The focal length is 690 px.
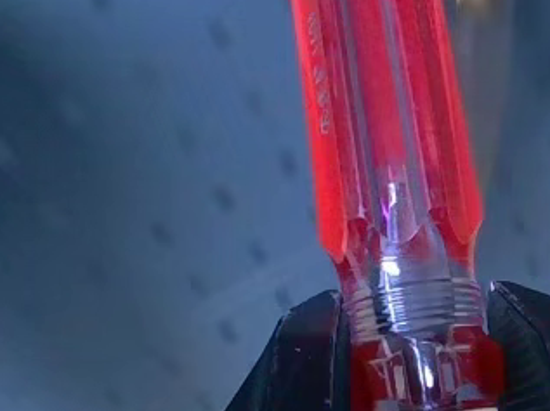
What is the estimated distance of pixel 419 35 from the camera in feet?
0.343

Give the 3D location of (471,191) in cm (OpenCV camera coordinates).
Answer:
(2.9, -0.2, 9.9)

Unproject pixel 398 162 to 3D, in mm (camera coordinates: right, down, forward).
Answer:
(18, -6, 99)

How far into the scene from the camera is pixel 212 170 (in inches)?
9.32

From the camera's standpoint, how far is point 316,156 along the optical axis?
0.107 metres

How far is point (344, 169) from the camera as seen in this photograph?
101 mm

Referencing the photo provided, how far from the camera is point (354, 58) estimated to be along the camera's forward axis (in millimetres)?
105

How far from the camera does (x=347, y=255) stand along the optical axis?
9.8 cm

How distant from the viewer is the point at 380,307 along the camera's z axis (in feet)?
0.304

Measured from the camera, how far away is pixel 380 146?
0.329 ft

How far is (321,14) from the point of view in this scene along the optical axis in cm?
11.0

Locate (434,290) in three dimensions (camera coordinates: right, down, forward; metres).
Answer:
(0.022, 0.012, 0.091)
